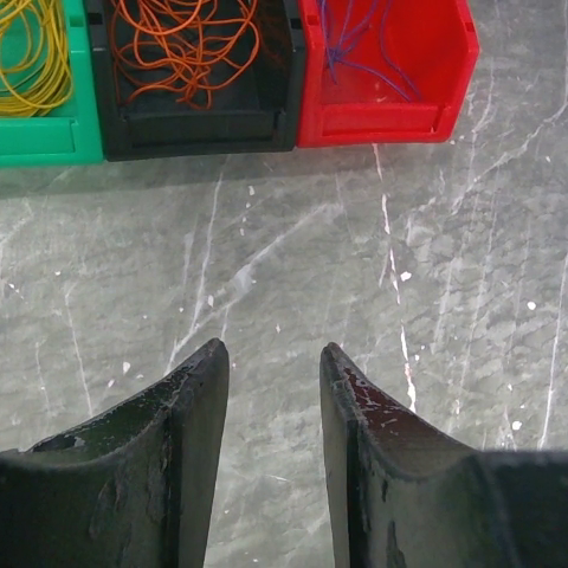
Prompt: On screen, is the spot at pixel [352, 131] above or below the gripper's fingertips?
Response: above

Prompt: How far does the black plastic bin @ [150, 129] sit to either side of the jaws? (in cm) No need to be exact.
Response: left by 8 centimeters

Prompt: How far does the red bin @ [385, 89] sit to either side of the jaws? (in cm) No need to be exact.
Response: right by 7 centimeters

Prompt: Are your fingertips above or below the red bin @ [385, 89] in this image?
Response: below

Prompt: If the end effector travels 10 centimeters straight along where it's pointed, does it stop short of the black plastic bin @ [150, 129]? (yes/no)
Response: yes

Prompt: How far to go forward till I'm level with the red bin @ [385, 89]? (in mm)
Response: 292 millimeters

